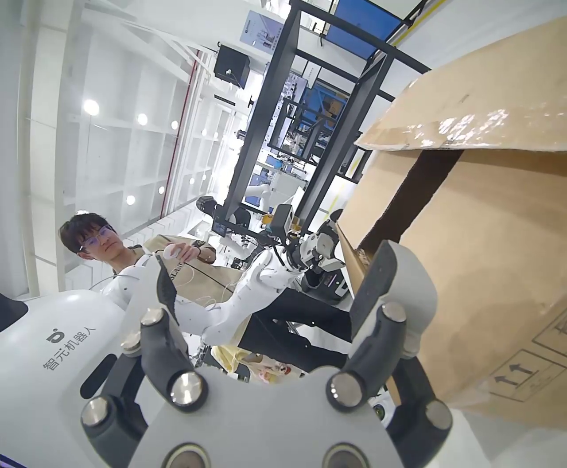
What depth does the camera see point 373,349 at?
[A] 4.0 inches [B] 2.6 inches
[B] 2.6 inches

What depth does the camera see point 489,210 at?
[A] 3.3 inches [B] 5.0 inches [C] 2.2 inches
[B] 5.0 inches

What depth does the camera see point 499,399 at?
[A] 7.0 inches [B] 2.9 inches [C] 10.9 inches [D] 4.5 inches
[D] 4.5 inches

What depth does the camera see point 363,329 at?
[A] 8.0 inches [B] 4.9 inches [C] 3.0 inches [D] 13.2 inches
[C] 3.0 inches

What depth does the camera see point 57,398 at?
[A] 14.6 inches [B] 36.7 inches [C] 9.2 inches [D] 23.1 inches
[C] 9.2 inches

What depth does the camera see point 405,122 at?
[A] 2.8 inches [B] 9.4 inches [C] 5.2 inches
[B] 9.4 inches

